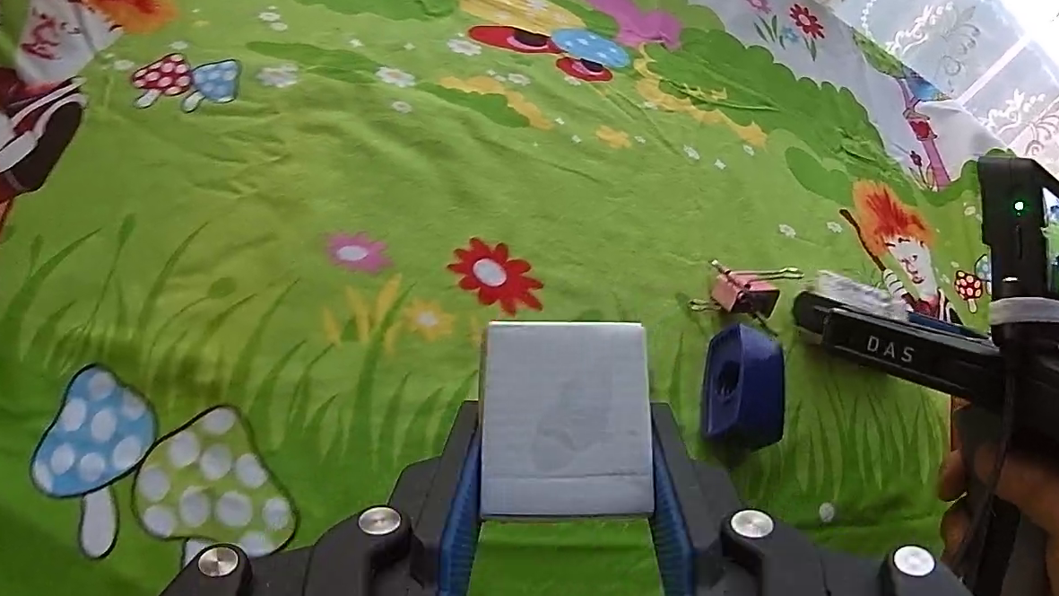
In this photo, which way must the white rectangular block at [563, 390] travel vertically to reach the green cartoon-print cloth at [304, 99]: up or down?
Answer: Up
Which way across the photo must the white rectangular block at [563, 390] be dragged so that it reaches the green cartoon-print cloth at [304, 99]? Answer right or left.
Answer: Left
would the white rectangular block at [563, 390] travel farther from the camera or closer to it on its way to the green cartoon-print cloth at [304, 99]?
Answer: Farther
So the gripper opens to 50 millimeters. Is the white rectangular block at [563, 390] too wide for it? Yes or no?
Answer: No
